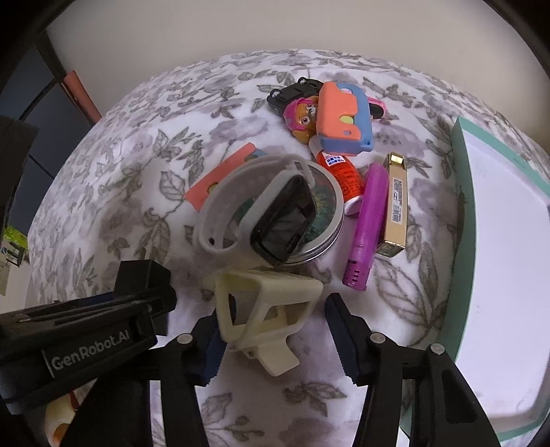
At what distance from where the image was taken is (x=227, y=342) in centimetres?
8.9

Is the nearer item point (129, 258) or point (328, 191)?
point (328, 191)

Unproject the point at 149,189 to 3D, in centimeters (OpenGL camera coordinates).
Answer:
(-13.7, 5.7, -19.0)

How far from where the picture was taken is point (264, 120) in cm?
20.1

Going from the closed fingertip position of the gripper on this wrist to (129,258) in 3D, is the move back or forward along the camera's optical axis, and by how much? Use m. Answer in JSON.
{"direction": "forward", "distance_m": 0.029}

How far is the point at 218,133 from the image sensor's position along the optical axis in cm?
20.5

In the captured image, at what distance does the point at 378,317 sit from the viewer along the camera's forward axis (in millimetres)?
113

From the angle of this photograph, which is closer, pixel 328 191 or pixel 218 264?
pixel 328 191

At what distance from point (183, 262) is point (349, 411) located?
15.3 centimetres

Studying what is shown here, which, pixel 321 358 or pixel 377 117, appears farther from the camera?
pixel 377 117

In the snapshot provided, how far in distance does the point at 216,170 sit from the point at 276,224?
101 millimetres

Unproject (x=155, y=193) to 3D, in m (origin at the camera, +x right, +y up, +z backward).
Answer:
(-0.125, 0.050, -0.185)

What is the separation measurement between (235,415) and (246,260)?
0.104 m

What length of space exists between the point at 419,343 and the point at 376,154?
0.506 feet

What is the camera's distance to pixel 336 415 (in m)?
0.091

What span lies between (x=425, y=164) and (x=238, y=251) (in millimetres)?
181

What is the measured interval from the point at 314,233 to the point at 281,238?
0.103 feet

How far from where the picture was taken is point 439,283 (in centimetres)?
11.2

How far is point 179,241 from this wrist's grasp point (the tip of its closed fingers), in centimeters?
9.2

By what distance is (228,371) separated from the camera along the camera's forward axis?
0.113 metres

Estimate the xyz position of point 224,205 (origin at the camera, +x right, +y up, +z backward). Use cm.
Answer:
(-2.8, 1.9, -10.7)

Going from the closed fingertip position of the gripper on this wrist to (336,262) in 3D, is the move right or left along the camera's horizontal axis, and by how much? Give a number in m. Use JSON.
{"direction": "right", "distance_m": 0.036}

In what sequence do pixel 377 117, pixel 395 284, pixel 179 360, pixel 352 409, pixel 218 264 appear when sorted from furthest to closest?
1. pixel 377 117
2. pixel 218 264
3. pixel 395 284
4. pixel 352 409
5. pixel 179 360

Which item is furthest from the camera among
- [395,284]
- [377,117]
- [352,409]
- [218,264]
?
[377,117]

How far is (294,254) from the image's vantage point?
10.4 cm

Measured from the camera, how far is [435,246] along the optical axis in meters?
0.122

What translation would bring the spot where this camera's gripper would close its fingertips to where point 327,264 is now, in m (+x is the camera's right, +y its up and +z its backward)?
(0.030, 0.023, -0.002)
